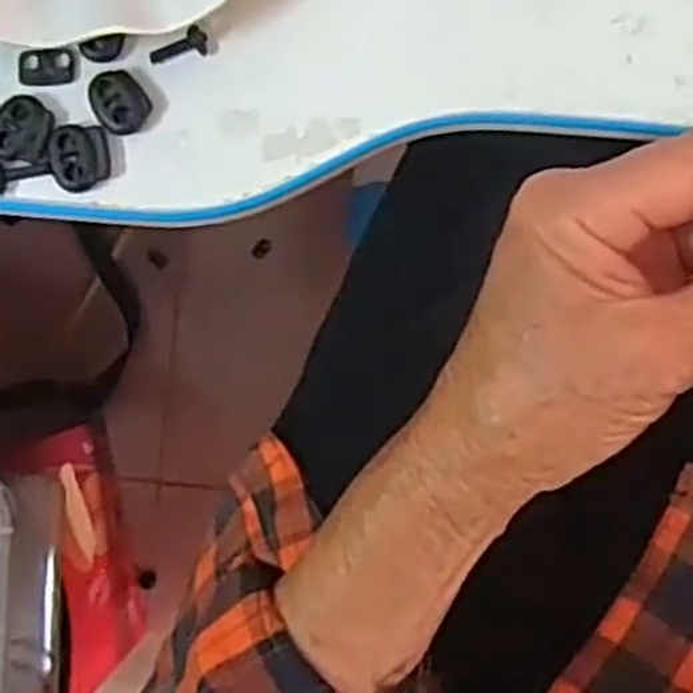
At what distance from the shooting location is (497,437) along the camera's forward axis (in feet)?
0.88

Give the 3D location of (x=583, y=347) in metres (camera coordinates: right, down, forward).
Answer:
(0.061, 0.000, 0.257)

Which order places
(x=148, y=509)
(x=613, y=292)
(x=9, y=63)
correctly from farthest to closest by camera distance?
(x=148, y=509) > (x=9, y=63) > (x=613, y=292)

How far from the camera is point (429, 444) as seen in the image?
282mm

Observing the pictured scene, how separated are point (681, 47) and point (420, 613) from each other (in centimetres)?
19.2

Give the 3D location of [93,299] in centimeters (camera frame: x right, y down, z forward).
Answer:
(-24.4, -4.9, 99.3)

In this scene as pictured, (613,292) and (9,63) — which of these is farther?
(9,63)

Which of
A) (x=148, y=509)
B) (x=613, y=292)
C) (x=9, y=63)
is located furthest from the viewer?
(x=148, y=509)

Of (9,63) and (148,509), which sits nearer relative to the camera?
(9,63)

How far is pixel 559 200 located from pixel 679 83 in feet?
0.26

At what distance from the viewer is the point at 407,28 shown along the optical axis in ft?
1.03

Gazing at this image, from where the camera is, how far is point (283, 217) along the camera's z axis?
973mm

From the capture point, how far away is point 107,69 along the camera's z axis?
31.7 centimetres

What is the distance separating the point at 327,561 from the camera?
0.31 meters

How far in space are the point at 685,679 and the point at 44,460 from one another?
559mm

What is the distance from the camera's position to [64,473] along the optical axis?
86.2 centimetres

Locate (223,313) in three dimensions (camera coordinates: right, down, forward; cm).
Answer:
(-11.7, -3.4, 97.0)

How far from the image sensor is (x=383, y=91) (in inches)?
12.40

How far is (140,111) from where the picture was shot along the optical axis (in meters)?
0.32

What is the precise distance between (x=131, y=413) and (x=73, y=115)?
0.71 metres

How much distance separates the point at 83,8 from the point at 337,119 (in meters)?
0.09

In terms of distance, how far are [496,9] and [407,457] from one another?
0.14m

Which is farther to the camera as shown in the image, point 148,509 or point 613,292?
point 148,509
